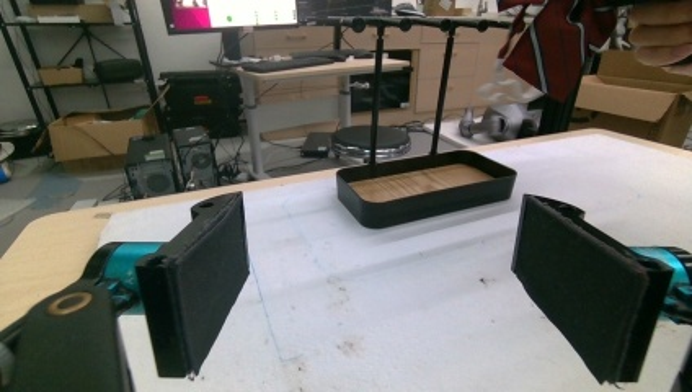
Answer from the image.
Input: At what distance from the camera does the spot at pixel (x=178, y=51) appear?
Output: 2.69m.
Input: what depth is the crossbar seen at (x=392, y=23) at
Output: 0.35m.
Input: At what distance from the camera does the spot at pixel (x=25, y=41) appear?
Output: 2.43m.
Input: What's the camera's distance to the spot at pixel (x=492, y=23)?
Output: 0.37m.
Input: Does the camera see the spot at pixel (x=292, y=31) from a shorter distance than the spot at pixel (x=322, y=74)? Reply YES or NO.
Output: NO.
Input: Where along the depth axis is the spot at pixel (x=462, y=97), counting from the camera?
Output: 3.04m.
